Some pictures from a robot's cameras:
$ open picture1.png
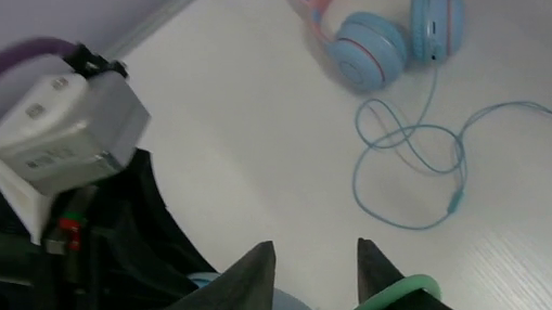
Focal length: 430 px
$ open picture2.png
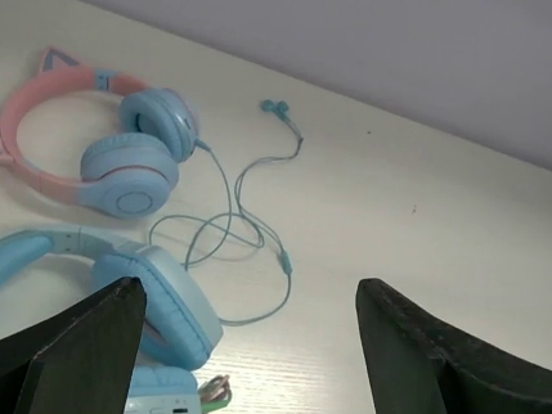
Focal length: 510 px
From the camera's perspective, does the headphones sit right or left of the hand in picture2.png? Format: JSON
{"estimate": "left"}
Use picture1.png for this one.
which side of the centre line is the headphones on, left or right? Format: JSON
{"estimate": "right"}
